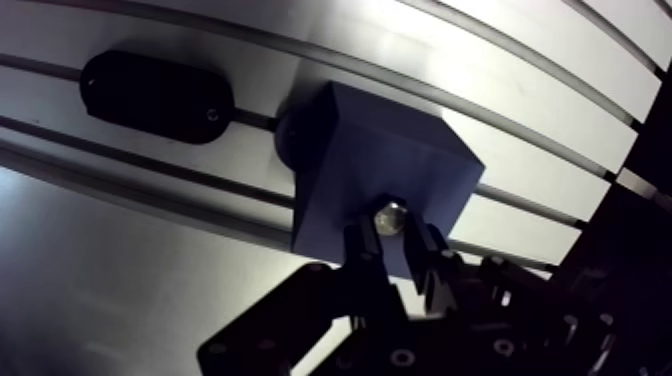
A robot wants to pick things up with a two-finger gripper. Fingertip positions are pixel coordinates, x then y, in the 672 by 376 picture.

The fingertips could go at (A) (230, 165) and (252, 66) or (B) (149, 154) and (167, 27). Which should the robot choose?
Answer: B

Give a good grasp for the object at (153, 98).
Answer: [[146, 139], [166, 41]]

